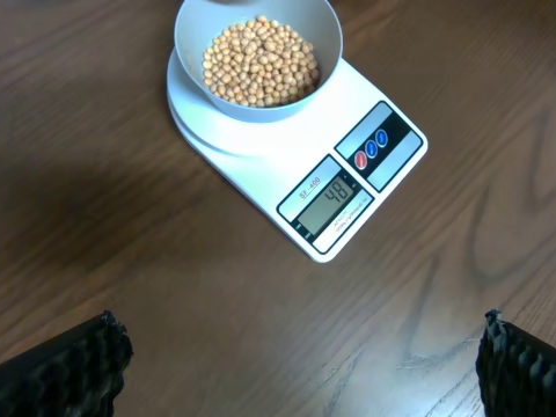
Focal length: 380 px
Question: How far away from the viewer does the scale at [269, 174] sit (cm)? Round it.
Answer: 31 centimetres

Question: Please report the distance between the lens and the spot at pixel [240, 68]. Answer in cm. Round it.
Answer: 30 centimetres

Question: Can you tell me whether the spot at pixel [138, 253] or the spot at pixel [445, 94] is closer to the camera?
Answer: The spot at pixel [138, 253]

